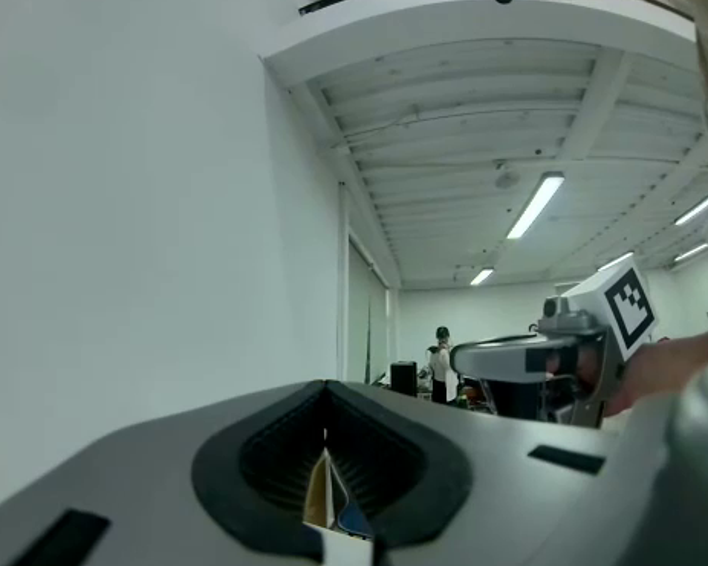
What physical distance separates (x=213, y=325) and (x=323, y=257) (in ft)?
2.926

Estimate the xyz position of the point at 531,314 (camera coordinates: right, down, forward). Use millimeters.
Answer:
(3897, 717, 4504)

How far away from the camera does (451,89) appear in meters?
1.174

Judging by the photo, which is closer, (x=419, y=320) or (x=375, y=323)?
(x=375, y=323)

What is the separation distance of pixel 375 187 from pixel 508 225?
6.796 ft

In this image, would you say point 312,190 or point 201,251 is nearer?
point 201,251

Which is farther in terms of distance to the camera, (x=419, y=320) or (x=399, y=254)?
(x=419, y=320)

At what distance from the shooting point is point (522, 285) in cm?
472.3

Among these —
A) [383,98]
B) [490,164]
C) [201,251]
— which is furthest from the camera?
[490,164]

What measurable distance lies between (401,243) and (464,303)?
93.74 inches

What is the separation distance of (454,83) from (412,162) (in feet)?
2.554

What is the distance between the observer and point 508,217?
8.879 feet

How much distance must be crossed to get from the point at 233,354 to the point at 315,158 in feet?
4.119

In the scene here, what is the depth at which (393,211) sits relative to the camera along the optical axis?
2.645 meters

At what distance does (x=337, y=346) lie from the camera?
1526mm

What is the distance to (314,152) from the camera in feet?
4.336

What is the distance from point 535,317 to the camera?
446.3 centimetres

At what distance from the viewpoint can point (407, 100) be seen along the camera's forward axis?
4.195 feet

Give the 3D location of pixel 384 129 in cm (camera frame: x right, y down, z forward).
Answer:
(24.2, -109.9, 146.7)

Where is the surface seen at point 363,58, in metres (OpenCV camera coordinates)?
(0.074, -1.052, 0.820)

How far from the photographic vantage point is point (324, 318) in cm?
135.0

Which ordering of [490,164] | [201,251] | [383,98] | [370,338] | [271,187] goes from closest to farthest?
[201,251] → [271,187] → [383,98] → [490,164] → [370,338]

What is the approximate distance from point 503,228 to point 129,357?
3824mm
